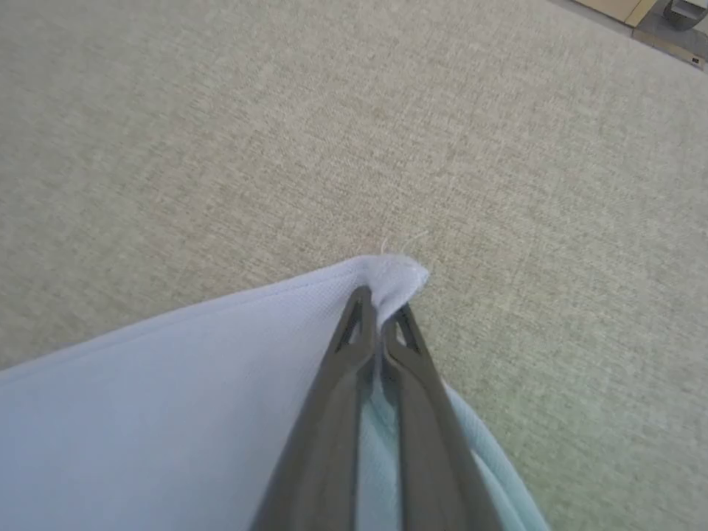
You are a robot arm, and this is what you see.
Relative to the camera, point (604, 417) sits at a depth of 9 cm.
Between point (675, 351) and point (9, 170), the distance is 21 cm.
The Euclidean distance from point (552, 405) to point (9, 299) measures 16 cm.
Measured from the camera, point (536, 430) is 9 cm away.
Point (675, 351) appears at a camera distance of 10 cm.
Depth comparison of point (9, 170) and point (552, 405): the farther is point (9, 170).
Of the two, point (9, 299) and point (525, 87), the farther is point (525, 87).
